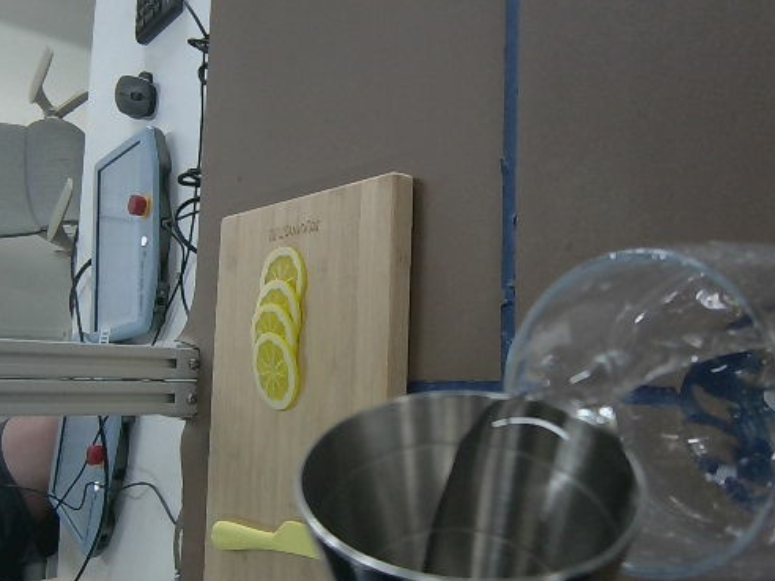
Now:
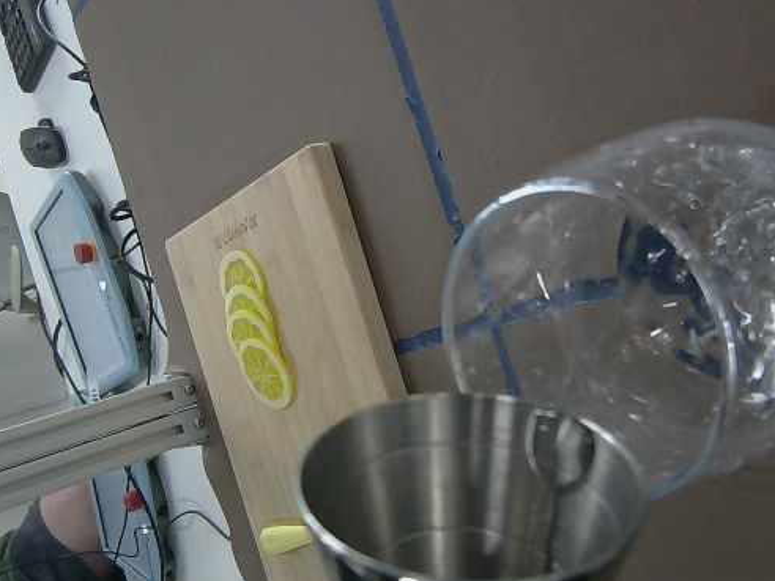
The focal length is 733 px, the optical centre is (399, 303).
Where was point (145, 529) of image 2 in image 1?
[97, 486]
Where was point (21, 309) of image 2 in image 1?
[53, 239]
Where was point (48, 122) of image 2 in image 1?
[149, 76]
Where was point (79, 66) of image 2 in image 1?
[200, 35]
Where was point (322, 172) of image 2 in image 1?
[397, 201]
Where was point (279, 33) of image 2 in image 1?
[401, 64]
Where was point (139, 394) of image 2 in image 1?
[144, 351]
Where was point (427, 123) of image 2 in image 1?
[513, 188]
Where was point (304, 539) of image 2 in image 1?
[255, 542]
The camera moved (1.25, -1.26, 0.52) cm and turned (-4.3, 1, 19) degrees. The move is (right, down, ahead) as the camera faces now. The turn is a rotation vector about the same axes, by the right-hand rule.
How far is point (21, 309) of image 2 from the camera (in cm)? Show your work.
Same point in image 1: (53, 239)
Lens distortion: small
Without the rotation = (53, 239) rotated by (4.3, -1, -19) degrees = (25, 304)
Parallax in y = 304 - 309 = -5 px, too small to triangulate
Estimated depth ≈ 186.6 cm
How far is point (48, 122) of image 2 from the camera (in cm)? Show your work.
Same point in image 1: (149, 76)
Lens distortion: small
Without the rotation = (149, 76) rotated by (4.3, -1, -19) degrees = (58, 113)
Parallax in x = 58 - 48 = 10 px
Pixels from centre = 58 - 399 = -341 px
Depth = (focal length × move right - pixels from centre × move ahead) / parallax = (733 × 1.25 - (-341) × 0.52) / 10 = (916.25 - (-177.32)) / 10 = 1093.57 / 10 = 109.4 cm
